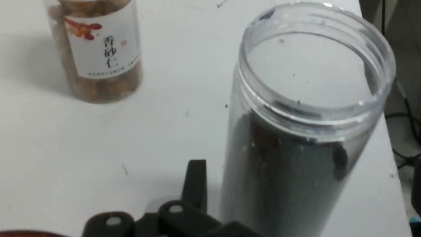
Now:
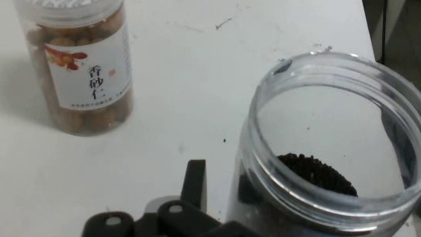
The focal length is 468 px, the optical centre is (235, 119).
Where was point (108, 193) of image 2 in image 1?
[123, 152]
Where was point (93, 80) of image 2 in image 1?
[107, 49]
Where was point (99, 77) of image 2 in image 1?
[113, 47]
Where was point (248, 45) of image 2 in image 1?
[247, 21]
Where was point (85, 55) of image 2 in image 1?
[100, 26]
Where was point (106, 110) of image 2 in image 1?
[118, 79]
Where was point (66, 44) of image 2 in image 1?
[83, 16]
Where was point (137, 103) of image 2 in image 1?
[146, 75]
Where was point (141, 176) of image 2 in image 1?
[152, 137]
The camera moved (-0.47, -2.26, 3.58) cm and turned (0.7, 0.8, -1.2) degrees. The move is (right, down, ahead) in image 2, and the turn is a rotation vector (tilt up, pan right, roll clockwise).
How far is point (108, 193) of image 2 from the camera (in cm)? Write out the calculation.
Same point in image 1: (123, 152)
Lens distortion: small
Corrected for the turn = (123, 152) rotated by (-0.7, -0.8, 1.2) degrees = (115, 155)
Parallax in y = 155 - 193 = -38 px
Pixels from centre = 155 - 119 = 36 px
Depth = (focal length × move down - pixels from centre × move ahead) / parallax = (468 × (-2.26) - 36 × 3.58) / (-38) = (-1057.68 - 128.88) / (-38) = -1186.56 / (-38) = 31.2 cm
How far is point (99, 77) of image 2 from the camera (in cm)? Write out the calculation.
Same point in image 1: (113, 47)
Lens distortion: small
Corrected for the turn = (113, 47) rotated by (-0.7, -0.8, 1.2) degrees = (108, 50)
Parallax in y = 50 - 77 = -27 px
Pixels from centre = 50 - 119 = -69 px
Depth = (focal length × move down - pixels from centre × move ahead) / parallax = (468 × (-2.26) - (-69) × 3.58) / (-27) = (-1057.68 - (-247.02)) / (-27) = -810.66 / (-27) = 30.0 cm
